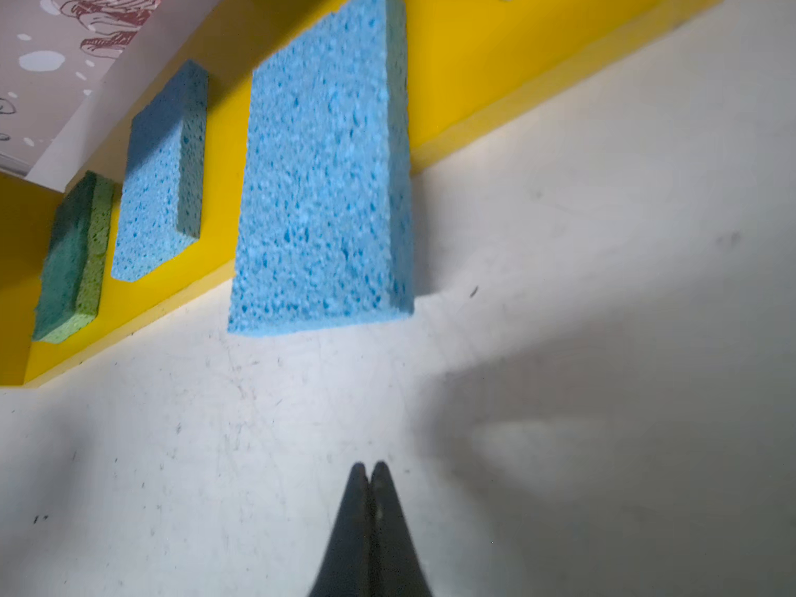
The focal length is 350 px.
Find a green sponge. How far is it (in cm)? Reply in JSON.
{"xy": [76, 255], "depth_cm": 25.7}
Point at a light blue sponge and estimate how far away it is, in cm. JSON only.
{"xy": [324, 251], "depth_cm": 11.8}
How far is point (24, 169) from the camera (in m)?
0.641
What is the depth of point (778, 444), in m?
0.071
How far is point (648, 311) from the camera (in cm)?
8.8
